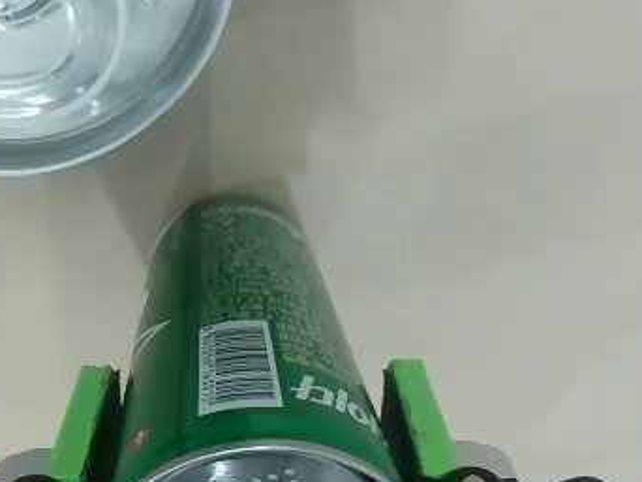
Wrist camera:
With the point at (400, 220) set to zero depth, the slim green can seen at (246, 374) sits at -11.6 centimeters.
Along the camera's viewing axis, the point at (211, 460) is 9.4 centimeters out.
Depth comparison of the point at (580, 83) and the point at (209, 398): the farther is the point at (580, 83).
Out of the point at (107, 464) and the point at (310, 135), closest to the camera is the point at (107, 464).
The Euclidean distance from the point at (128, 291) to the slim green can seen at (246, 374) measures 12.0 centimeters.
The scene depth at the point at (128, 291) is 22.0 centimeters.
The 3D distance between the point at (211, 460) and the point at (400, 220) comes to 14.5 centimeters.
